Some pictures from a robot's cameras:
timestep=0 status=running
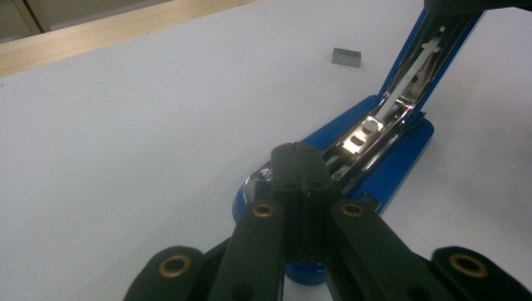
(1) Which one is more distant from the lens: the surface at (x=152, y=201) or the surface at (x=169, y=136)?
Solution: the surface at (x=169, y=136)
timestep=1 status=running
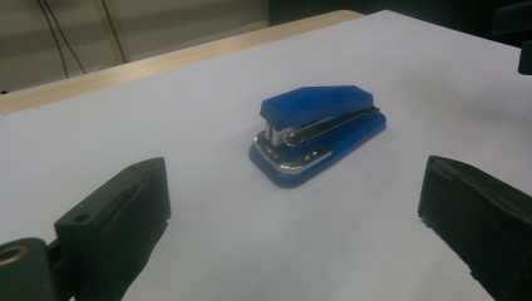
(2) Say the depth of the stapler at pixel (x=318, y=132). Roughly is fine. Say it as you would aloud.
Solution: twenty-two centimetres
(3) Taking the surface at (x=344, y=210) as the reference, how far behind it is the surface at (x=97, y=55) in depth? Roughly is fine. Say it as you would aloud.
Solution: one hundred four centimetres
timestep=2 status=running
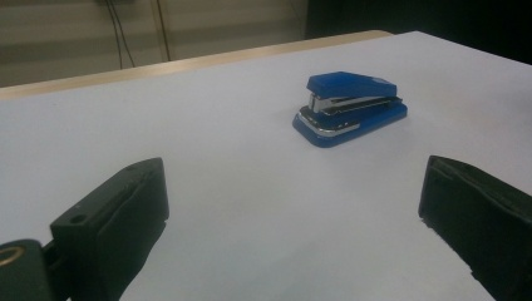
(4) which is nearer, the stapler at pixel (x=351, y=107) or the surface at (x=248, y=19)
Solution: the stapler at pixel (x=351, y=107)
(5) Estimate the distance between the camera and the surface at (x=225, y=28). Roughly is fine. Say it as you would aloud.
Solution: one hundred fifty-three centimetres
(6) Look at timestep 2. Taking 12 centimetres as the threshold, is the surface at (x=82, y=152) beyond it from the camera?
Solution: yes
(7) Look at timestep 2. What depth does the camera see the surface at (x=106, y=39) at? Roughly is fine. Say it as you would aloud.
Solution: one hundred twenty-two centimetres
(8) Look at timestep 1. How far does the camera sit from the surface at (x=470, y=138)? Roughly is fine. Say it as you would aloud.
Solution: twenty-six centimetres
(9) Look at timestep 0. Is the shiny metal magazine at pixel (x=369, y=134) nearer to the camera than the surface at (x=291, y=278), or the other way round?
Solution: the surface at (x=291, y=278)
